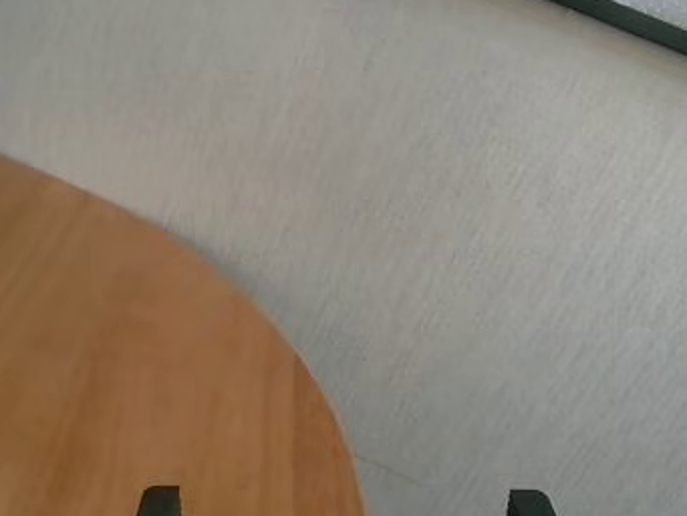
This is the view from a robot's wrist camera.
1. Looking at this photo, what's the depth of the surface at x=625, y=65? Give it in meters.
Roughly 0.488 meters.
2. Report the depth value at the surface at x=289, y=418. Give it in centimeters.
Roughly 43.1 centimeters.
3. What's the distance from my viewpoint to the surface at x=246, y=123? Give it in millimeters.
Roughly 548 millimeters.
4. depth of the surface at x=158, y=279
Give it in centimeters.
Roughly 51.3 centimeters.
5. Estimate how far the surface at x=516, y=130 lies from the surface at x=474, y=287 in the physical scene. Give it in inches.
Roughly 4.4 inches.
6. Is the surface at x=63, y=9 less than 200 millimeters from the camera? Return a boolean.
False
